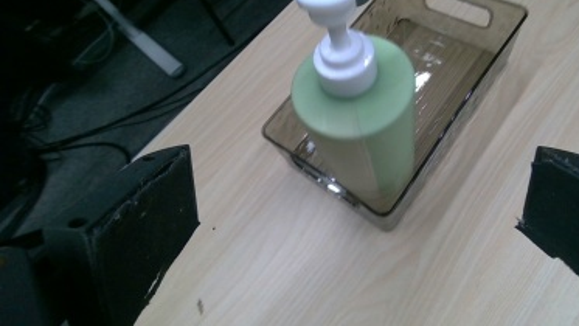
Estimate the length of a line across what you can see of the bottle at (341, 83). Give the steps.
Actual size ≈ 7.4 cm
Endpoints: (292, 83), (413, 83)
Size in pixels = 413 − 292 = 121 px
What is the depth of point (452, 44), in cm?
42.7
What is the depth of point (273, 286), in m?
0.349
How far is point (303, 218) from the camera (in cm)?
37.3
